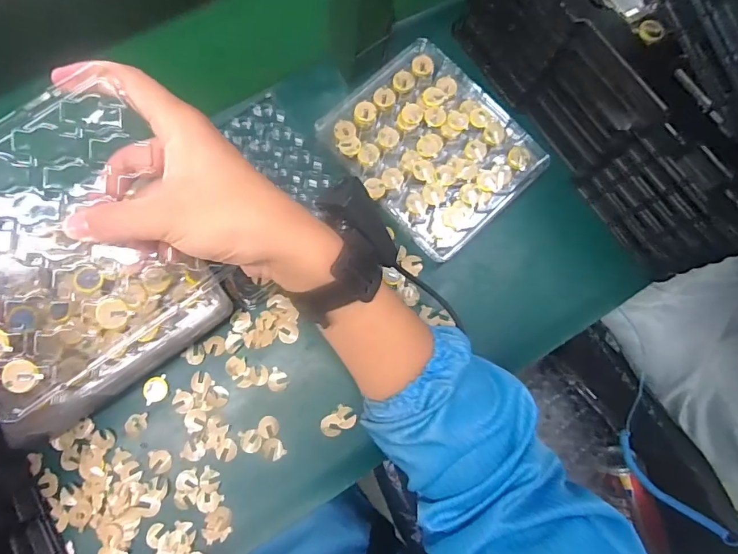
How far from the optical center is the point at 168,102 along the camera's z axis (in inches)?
9.89

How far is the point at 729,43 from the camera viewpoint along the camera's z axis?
1.037 feet

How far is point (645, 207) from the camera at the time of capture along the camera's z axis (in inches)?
16.42

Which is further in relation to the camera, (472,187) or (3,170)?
(472,187)

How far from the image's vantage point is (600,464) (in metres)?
0.59

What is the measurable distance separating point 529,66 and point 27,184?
43.6 centimetres

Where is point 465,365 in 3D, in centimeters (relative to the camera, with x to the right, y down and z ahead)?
(6.3, 6.0, 30.8)

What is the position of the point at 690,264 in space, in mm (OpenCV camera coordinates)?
(284, -11, 429)

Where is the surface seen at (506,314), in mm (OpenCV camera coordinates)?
(125, 35, 428)

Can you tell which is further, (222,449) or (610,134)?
(610,134)

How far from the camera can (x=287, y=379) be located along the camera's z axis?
379mm

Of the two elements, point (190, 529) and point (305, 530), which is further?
point (305, 530)

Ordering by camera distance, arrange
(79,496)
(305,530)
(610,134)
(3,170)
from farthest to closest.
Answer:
1. (305,530)
2. (610,134)
3. (79,496)
4. (3,170)

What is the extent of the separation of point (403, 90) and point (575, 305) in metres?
0.26

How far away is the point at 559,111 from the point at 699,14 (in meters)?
0.14

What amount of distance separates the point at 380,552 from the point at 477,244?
346mm

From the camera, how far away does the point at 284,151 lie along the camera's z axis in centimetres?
42.3

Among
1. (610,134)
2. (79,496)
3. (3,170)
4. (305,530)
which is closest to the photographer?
(3,170)

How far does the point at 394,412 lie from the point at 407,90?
0.965ft

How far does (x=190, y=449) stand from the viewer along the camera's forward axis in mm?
352

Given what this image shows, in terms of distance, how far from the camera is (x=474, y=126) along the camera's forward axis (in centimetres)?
42.6

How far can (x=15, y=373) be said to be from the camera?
0.25m

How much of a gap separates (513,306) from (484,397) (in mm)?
133
